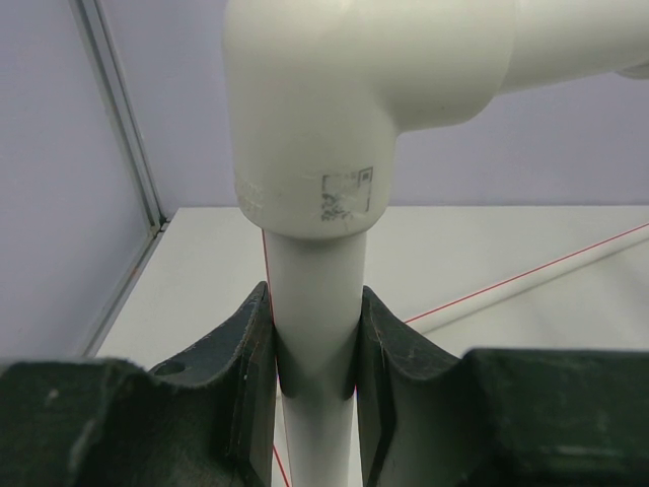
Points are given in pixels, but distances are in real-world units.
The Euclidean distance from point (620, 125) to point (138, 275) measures 32 in.
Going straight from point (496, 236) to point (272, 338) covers 24 in.
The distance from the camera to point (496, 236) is 26 in.
